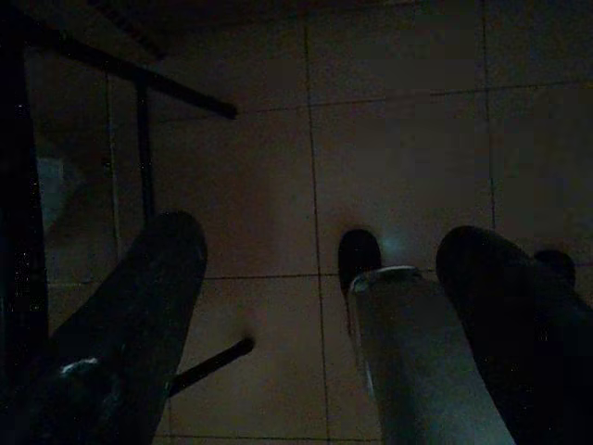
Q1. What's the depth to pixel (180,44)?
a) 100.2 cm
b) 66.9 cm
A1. b

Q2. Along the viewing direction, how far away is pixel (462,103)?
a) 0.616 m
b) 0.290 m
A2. a

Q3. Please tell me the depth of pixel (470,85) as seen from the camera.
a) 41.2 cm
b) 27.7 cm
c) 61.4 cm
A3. c

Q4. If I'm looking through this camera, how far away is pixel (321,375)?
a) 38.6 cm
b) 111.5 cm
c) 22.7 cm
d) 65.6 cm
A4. d

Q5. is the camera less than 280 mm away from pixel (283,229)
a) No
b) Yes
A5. a

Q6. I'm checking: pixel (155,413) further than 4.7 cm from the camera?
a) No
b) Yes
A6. b

